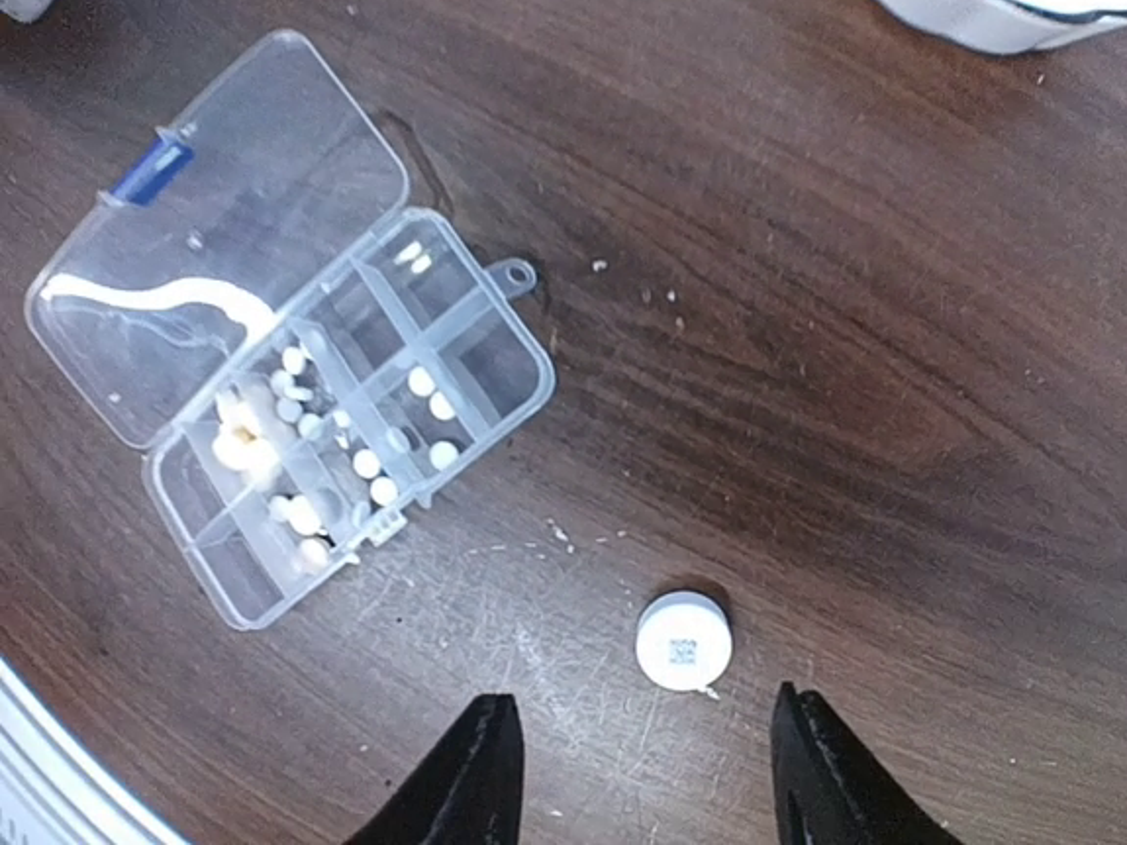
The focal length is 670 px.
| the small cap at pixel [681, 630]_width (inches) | 1.0 |
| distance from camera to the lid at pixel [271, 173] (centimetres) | 19.1 |
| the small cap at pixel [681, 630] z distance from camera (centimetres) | 16.6 |
